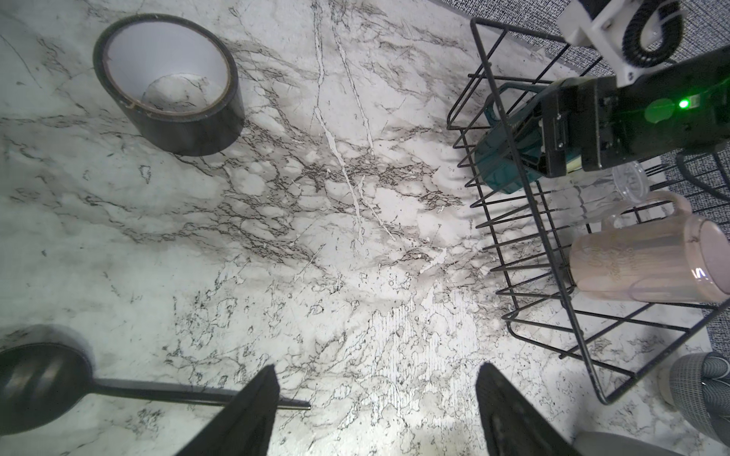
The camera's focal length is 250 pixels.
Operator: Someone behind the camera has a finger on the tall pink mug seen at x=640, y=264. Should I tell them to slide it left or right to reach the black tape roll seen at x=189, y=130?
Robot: left
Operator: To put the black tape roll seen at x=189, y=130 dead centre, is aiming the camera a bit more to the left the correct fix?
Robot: yes
